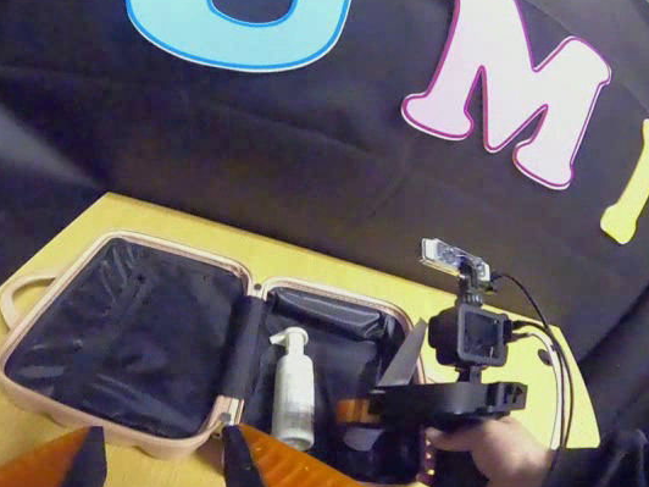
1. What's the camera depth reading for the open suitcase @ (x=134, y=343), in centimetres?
I'd say 40.9 cm.
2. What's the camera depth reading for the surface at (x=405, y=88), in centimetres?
I'd say 51.9 cm.
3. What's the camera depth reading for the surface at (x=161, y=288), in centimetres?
I'd say 49.7 cm.
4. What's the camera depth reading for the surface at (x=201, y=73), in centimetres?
I'd say 48.2 cm.
